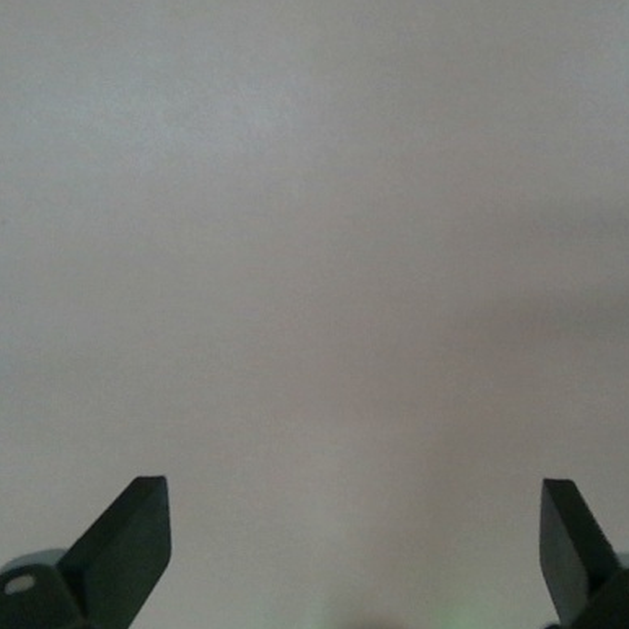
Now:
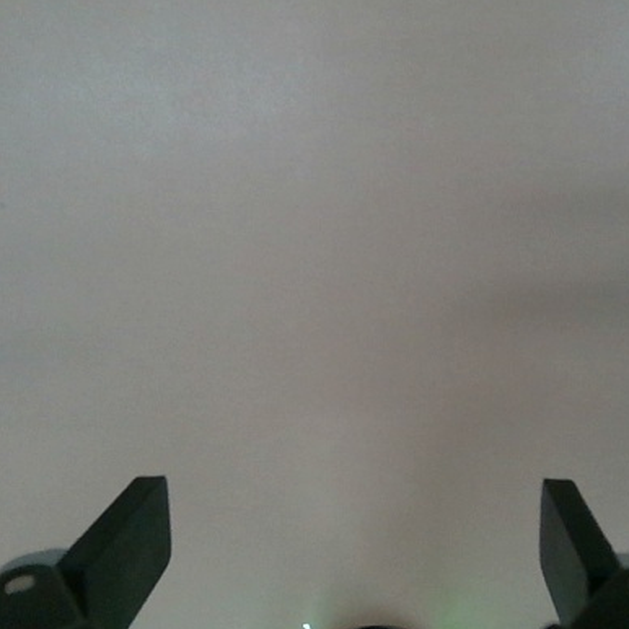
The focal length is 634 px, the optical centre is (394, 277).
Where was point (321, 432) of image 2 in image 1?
[319, 443]
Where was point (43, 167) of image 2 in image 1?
[42, 183]
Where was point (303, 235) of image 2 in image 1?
[299, 246]
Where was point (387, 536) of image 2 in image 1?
[386, 547]
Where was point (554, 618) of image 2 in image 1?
on the gripper
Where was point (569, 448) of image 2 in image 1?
[566, 456]
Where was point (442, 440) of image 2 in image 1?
[439, 449]
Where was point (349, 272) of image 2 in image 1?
[344, 283]
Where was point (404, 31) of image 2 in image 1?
[395, 45]
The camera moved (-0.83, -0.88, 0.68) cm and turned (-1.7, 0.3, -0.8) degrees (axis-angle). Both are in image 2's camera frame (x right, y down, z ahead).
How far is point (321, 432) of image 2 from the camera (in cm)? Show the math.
In image 1: (319, 443)
Lens distortion: small
Without the rotation = (319, 443) rotated by (1.7, -0.3, 0.8) degrees = (314, 422)
Shift in y = 422 - 432 = -10 px
Pixels from centre = 422 - 277 = 145 px
Depth = (focal length · move down - pixels from centre · move ahead) / shift = (634 · (-0.88) - 145 · 0.68) / (-10) = (-557.92 - 98.6) / (-10) = -656.52 / (-10) = 65.7 cm
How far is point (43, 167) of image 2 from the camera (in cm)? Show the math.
In image 1: (42, 183)
Lens distortion: small
Without the rotation = (42, 183) rotated by (1.7, -0.3, 0.8) degrees = (37, 158)
Shift in y = 158 - 167 = -9 px, too small to triangulate
Depth ≈ 59.9 cm
